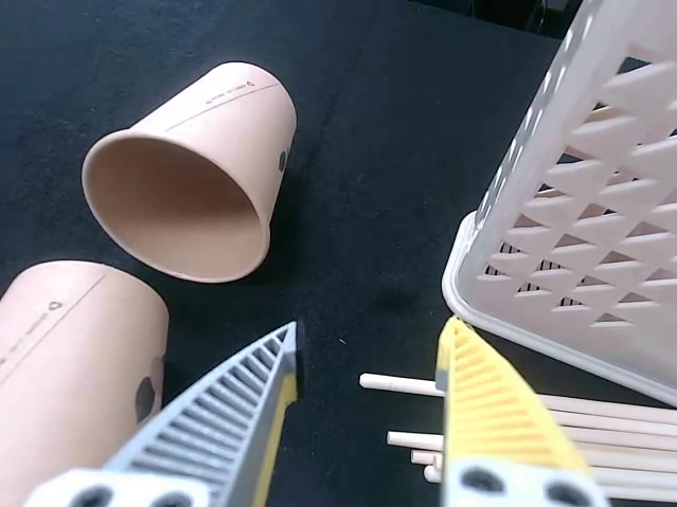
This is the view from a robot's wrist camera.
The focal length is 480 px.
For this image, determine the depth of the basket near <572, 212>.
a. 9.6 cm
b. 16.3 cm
b
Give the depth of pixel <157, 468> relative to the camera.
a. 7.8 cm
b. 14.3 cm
a
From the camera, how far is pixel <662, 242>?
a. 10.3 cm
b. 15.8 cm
b
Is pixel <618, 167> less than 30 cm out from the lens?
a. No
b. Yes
b
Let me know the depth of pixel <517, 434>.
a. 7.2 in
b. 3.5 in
b
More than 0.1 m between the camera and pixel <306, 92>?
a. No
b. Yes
b
